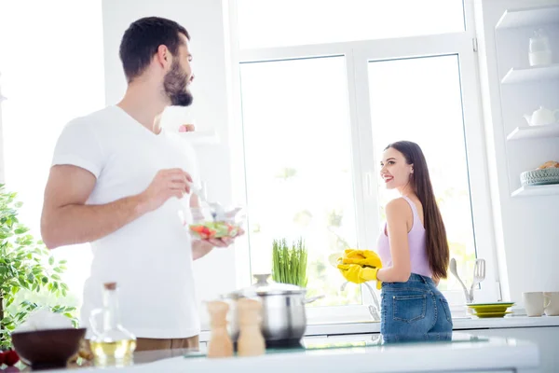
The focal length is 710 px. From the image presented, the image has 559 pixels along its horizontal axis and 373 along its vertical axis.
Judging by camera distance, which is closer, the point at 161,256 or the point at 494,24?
the point at 161,256

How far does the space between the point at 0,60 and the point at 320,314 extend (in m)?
2.26

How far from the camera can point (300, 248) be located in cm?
342

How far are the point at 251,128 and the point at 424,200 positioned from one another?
1406 mm

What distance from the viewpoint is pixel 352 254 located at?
9.79 ft

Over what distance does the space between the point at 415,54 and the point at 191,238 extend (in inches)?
106

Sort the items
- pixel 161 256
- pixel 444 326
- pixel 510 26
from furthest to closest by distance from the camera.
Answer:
1. pixel 510 26
2. pixel 444 326
3. pixel 161 256

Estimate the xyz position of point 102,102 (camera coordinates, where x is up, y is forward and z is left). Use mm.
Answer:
(466, 3906, 976)

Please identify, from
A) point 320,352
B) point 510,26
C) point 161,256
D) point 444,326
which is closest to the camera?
point 320,352

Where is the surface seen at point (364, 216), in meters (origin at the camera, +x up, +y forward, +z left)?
(-0.17, 3.88, -0.47)

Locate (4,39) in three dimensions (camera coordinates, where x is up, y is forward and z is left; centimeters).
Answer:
(82, 396, 154)

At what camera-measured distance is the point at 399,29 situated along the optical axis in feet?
13.4

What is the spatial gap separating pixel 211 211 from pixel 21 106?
270 centimetres

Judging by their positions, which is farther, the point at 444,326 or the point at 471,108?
the point at 471,108

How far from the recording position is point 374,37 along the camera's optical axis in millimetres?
4074

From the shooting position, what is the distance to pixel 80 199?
1.72 m

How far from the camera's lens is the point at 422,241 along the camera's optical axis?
282 cm

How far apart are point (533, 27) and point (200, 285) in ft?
7.27

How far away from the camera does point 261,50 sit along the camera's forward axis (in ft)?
13.3

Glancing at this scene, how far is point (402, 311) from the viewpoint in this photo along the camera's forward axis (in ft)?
8.75

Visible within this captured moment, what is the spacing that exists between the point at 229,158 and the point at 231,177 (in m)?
0.10

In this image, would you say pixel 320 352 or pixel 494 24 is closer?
pixel 320 352

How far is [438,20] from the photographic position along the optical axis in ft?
13.3
